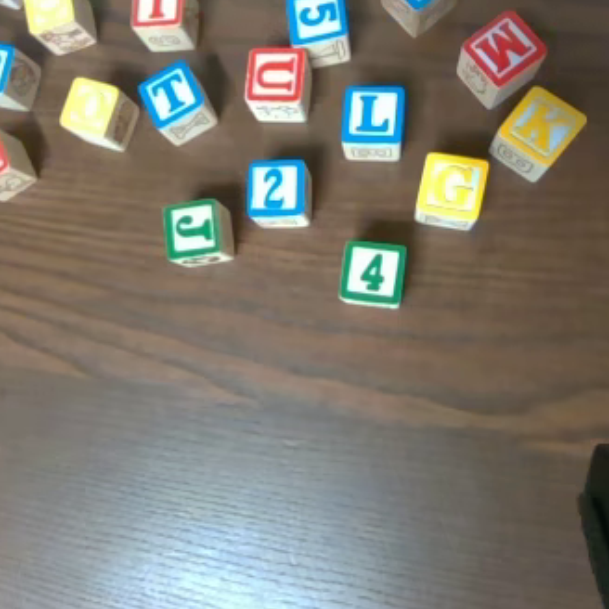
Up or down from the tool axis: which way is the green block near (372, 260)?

down

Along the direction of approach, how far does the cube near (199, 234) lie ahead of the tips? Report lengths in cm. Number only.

23.5

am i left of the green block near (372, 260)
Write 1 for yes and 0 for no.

1

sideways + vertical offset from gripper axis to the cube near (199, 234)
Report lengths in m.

left by 0.033; down by 0.034

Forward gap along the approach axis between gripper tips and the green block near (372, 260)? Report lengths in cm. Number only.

21.0

